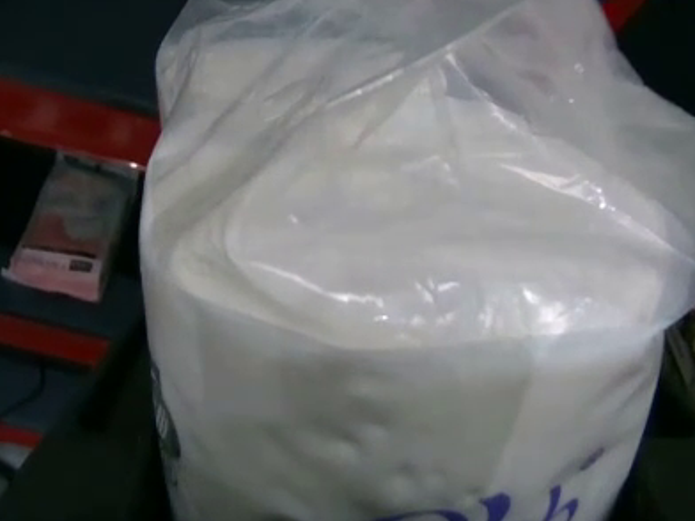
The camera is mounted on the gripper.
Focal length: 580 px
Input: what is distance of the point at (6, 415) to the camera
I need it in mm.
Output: 1012 mm
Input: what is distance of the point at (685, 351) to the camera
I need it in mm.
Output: 856 mm
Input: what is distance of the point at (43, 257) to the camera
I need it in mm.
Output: 726 mm
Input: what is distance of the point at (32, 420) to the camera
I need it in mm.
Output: 1013 mm
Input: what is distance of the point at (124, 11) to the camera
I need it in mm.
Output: 425 mm
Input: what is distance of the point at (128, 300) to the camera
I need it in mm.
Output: 750 mm
